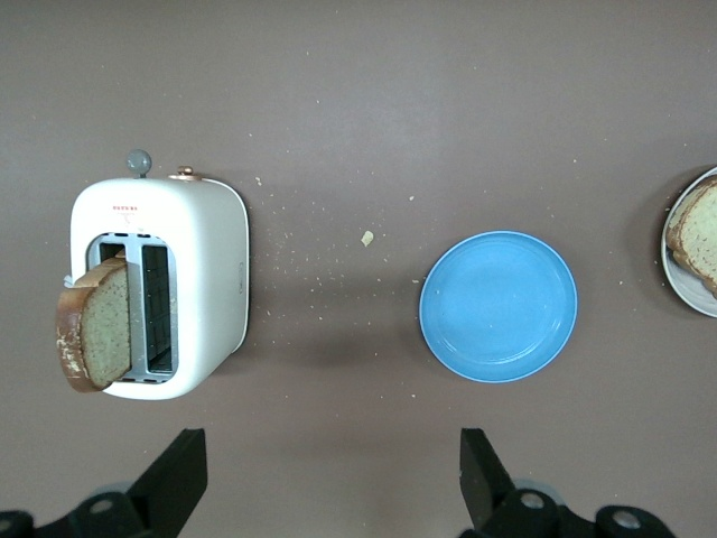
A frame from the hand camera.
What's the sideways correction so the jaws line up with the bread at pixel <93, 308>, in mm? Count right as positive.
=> -218
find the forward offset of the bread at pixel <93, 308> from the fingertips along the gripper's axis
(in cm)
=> 20.3
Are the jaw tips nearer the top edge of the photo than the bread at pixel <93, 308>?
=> no
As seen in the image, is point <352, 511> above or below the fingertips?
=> below
